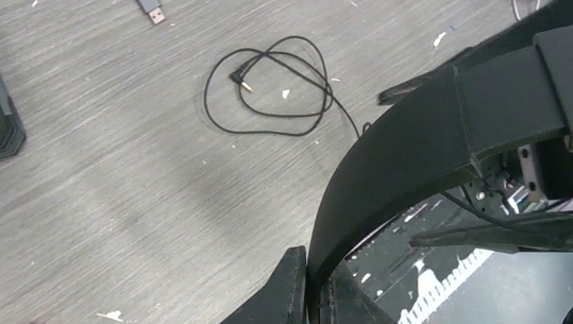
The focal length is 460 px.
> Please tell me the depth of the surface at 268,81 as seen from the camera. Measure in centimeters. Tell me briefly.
Close to 50.3 cm.
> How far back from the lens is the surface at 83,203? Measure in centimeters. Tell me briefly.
Approximately 42.5 cm.
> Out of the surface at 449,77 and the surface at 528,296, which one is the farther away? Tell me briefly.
It's the surface at 528,296.
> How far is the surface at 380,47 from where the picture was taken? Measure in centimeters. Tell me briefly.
The depth is 56.0 cm.
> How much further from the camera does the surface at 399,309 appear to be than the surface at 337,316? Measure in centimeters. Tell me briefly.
Depth difference is 45.7 cm.
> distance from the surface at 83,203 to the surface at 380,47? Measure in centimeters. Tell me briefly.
My estimate is 37.0 cm.
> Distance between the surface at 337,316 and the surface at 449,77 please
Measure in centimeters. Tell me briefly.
approx 4.9 cm
